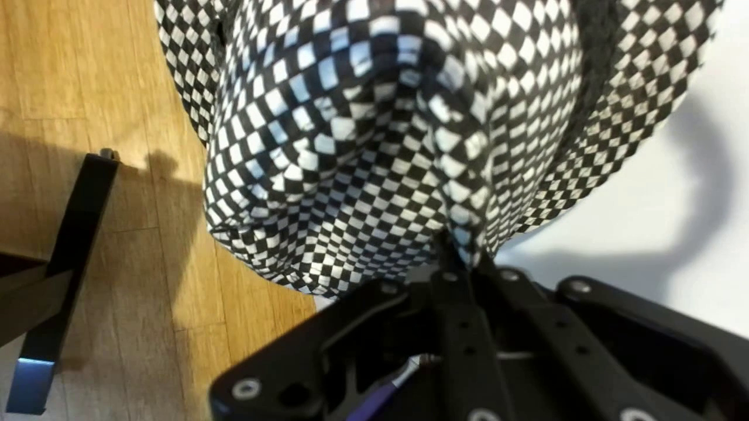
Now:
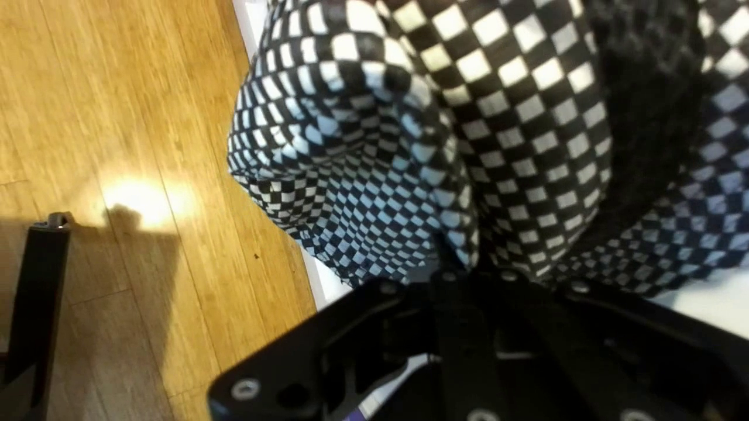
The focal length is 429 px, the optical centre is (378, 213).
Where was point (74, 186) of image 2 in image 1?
[125, 130]
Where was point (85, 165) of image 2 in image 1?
[137, 113]
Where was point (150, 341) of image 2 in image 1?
[167, 277]
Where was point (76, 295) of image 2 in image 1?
[110, 225]
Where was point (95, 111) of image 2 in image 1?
[153, 68]
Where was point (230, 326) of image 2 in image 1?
[239, 276]
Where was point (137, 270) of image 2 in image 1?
[166, 212]
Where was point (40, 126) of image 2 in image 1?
[105, 73]
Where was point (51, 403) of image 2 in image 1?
[72, 318]
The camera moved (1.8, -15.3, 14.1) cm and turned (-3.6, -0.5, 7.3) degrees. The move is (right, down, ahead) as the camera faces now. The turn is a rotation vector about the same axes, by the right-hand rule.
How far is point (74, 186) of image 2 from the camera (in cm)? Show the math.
Same point in image 1: (125, 130)
Lens distortion: small
Corrected for the turn = (125, 130) rotated by (3.6, 0.5, -7.3) degrees = (117, 135)
Shift in y = 135 - 186 = -51 px
Pixels from centre = 135 - 213 = -78 px
Depth = (focal length * move down - pixels from centre * move ahead) / shift = (429 * (-15.3) - (-78) * 14.1) / (-51) = (-6563.7 - (-1099.8)) / (-51) = -5463.9 / (-51) = 107.1 cm
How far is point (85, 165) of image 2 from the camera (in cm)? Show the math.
Same point in image 1: (137, 113)
Lens distortion: small
Corrected for the turn = (137, 113) rotated by (3.6, 0.5, -7.3) degrees = (126, 117)
Shift in y = 117 - 165 = -48 px
Pixels from centre = 117 - 213 = -96 px
Depth = (focal length * move down - pixels from centre * move ahead) / shift = (429 * (-15.3) - (-96) * 14.1) / (-48) = (-6563.7 - (-1353.6)) / (-48) = -5210.1 / (-48) = 108.5 cm
